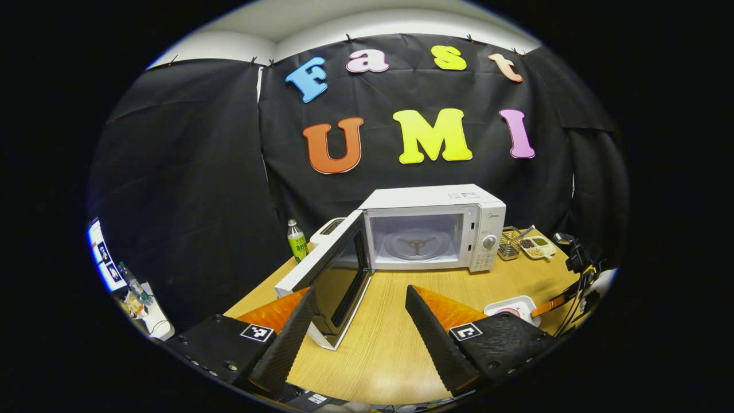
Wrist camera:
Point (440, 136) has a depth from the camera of 0.726 m.
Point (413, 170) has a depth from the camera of 0.797 m.
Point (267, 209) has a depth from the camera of 0.872 m.
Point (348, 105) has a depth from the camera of 0.760 m.
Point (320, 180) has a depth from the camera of 0.872 m.
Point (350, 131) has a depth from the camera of 0.795 m.
